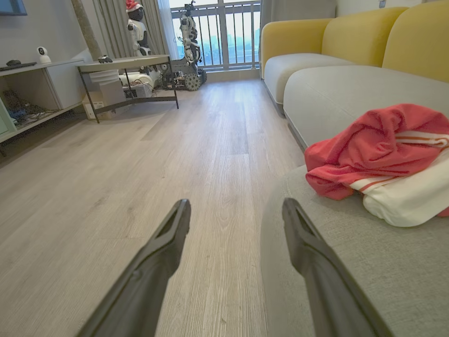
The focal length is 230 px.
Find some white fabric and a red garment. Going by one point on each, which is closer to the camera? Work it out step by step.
White fabric: at (406, 201), depth ≈ 23.5 cm
Red garment: at (364, 153), depth ≈ 26.0 cm
Comparison: 23.5 < 26.0
Closer to the camera: white fabric
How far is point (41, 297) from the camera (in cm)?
61.9
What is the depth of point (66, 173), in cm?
126.6
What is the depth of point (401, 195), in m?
0.238
